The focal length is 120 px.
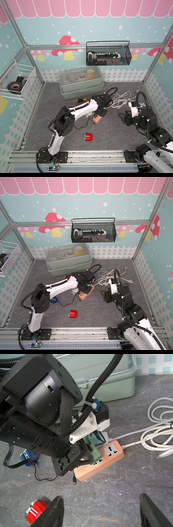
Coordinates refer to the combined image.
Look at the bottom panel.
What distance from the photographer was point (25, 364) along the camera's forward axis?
123 mm

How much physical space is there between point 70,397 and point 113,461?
0.818ft

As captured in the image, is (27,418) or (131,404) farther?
(131,404)

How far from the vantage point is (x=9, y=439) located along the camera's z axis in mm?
165

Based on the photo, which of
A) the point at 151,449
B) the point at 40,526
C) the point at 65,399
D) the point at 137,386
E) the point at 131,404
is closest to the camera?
the point at 40,526

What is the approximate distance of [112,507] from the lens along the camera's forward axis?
0.962 feet

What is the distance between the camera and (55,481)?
0.404 meters

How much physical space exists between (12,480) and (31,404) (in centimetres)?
44.9

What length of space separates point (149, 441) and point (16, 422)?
33.7 cm

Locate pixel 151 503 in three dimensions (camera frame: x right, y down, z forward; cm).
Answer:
(4.6, 4.1, 7.6)

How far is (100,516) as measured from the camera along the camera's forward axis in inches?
11.61

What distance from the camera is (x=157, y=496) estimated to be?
26.3 centimetres

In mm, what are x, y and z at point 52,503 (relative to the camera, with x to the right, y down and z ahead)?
(-24, 42, 86)

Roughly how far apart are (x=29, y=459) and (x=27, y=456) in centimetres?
3.6

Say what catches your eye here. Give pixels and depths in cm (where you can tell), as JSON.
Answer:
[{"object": "salmon-orange plastic power strip", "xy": [99, 467], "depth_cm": 34.0}, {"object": "thin black cable", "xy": [44, 480]}]

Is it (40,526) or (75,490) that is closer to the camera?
(40,526)

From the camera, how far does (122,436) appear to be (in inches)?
15.11

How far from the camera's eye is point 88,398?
0.650 ft
